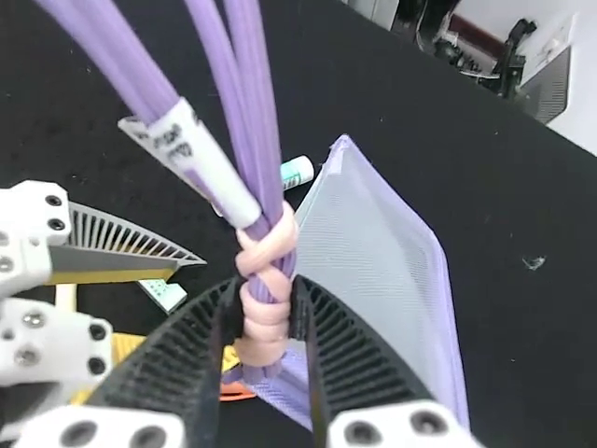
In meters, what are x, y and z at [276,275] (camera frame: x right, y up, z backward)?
(-0.005, -0.016, -0.116)

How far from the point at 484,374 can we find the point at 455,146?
7.57 inches

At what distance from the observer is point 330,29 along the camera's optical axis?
40.2 cm

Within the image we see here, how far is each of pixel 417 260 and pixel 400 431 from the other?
25.6 centimetres

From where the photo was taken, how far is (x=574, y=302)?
0.344 m

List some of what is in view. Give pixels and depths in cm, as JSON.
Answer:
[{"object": "black table", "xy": [392, 121], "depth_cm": 37.5}, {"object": "white label", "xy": [173, 141], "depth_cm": 8.6}]

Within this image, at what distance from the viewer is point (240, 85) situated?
0.092 meters

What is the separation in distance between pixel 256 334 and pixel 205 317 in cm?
2.2

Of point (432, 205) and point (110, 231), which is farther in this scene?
point (432, 205)

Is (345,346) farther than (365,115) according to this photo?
No

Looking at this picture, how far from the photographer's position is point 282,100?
1.175 ft

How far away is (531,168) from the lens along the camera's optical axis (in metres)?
0.390

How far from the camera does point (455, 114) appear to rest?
0.394 m

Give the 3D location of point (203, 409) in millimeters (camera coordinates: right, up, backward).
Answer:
(-18, -38, -84)

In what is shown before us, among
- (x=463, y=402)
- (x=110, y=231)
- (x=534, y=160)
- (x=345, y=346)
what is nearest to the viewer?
(x=345, y=346)

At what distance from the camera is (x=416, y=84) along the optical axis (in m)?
0.398

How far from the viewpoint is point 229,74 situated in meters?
0.091
